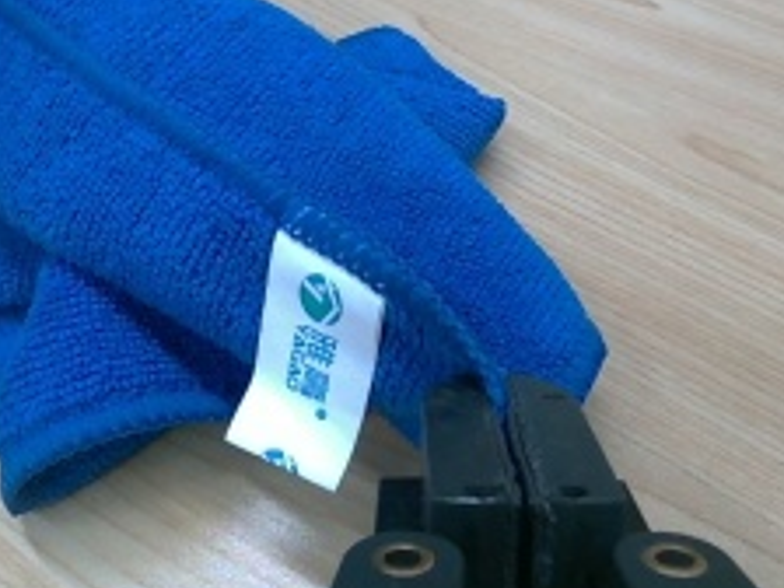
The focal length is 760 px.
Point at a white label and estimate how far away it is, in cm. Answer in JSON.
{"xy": [309, 365], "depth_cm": 11.1}
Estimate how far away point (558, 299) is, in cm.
13.2
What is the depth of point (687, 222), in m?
0.19
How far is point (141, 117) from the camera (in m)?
0.14
